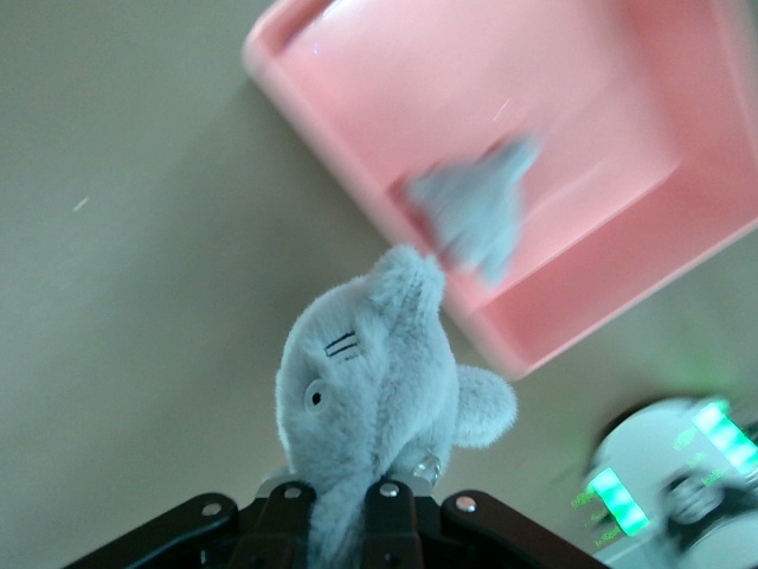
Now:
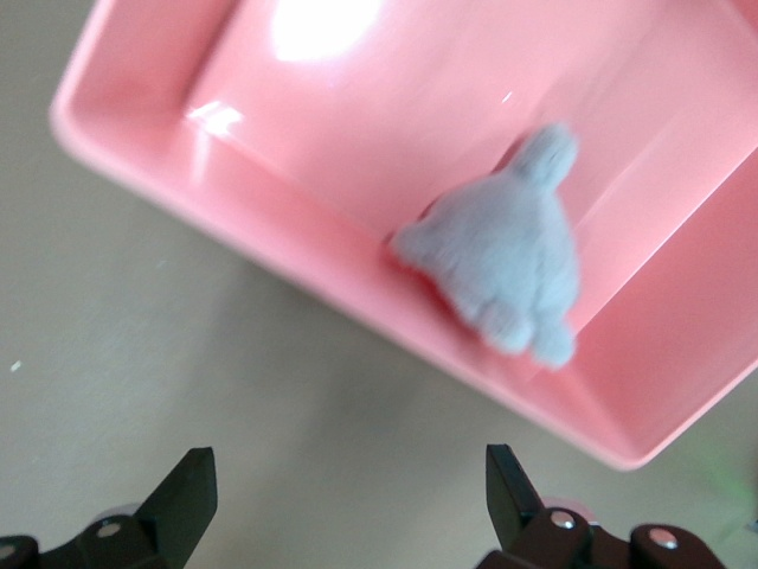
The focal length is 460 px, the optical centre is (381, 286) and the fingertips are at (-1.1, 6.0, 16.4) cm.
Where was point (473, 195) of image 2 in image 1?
[463, 166]
